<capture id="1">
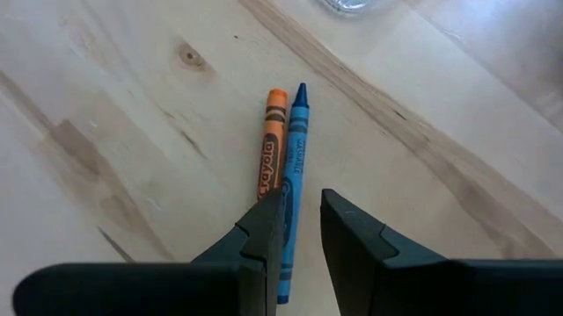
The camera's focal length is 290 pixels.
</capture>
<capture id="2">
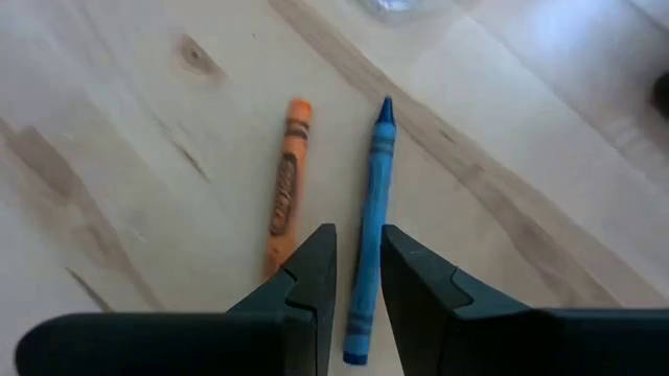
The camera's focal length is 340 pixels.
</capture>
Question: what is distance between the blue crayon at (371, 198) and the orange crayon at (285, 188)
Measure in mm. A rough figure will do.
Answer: ~30 millimeters

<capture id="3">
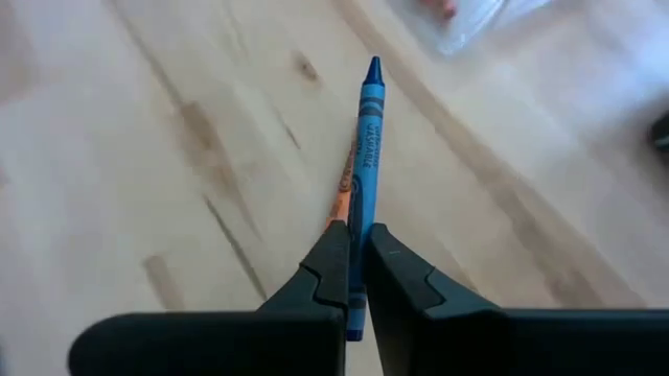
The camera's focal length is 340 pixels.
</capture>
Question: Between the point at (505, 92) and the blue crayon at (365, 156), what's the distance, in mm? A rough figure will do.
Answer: ~119 millimeters

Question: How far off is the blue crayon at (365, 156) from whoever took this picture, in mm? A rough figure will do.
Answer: I'd say 107 millimeters.

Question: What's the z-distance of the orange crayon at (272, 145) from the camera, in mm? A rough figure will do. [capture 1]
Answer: 123 millimeters.

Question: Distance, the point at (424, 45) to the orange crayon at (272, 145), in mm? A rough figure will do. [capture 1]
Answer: Approximately 87 millimeters.

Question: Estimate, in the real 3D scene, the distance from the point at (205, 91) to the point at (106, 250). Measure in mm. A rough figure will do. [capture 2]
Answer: ~67 millimeters

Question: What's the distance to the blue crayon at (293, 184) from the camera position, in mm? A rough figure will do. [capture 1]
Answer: Depth: 120 millimeters.

